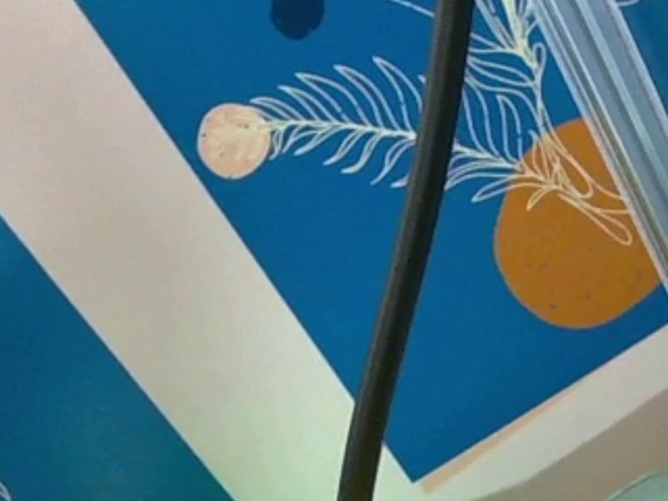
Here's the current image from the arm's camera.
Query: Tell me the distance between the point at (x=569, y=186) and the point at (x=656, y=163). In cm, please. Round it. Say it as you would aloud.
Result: six centimetres
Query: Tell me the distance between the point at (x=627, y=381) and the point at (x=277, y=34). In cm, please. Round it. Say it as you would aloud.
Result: thirty-nine centimetres
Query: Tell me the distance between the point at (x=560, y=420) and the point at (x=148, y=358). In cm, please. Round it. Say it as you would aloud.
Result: thirty-three centimetres
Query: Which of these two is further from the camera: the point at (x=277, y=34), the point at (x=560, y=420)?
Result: the point at (x=560, y=420)
